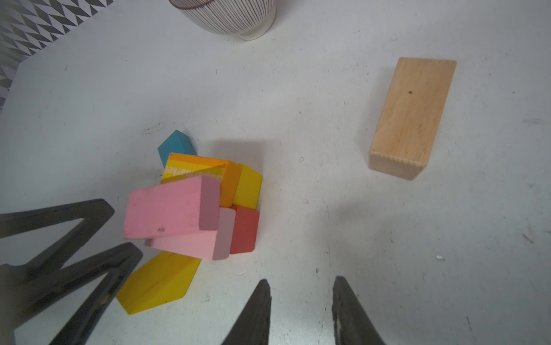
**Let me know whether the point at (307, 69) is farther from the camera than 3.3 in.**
Yes.

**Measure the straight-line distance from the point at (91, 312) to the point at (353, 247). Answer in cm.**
15.5 cm.

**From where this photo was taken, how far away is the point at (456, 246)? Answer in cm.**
10.9 cm.

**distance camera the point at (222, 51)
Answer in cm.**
21.6 cm.

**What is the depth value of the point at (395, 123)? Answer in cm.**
10.7 cm.

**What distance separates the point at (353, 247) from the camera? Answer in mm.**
127 mm.

